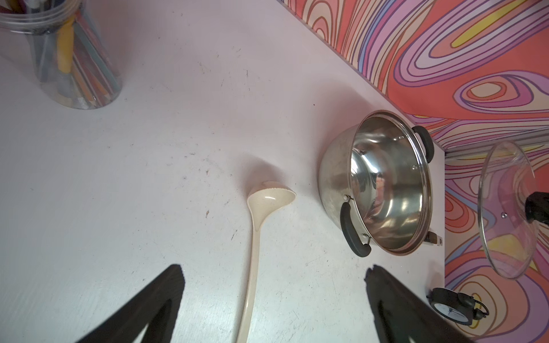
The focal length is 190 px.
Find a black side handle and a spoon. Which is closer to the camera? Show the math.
Black side handle: pixel (361, 249), depth ≈ 28.8 cm
Spoon: pixel (271, 195), depth ≈ 33.5 cm
Compare the depths: 28.8 < 33.5
Closer to the camera: black side handle
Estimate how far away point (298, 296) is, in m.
0.364
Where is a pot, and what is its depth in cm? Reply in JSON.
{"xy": [374, 177], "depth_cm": 50.1}
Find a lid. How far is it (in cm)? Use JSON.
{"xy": [502, 204], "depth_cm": 62.6}
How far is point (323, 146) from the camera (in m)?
0.451
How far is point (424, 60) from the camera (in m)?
0.521
